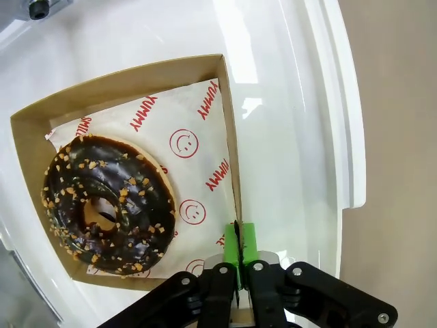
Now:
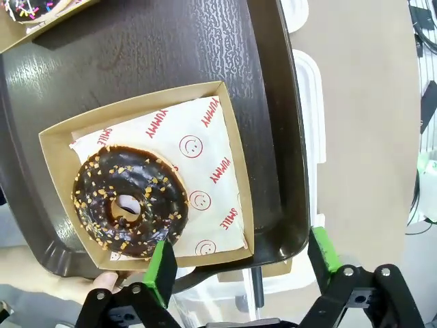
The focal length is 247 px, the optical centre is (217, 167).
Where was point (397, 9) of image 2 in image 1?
out of view
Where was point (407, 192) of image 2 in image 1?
out of view
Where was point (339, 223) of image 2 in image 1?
hidden
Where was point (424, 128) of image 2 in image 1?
out of view
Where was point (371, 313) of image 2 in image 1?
on the gripper
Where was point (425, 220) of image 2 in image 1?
out of view
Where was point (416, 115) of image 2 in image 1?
out of view
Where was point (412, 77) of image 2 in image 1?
out of view
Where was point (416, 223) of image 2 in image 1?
out of view
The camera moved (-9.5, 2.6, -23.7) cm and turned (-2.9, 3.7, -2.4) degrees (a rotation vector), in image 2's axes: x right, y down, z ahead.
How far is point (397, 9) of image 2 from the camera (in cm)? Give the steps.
Match in image 1: out of view, so can't triangulate
Estimated depth ≈ 29.8 cm
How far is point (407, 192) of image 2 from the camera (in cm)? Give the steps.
Match in image 1: out of view, so can't triangulate
Estimated depth ≈ 42.2 cm
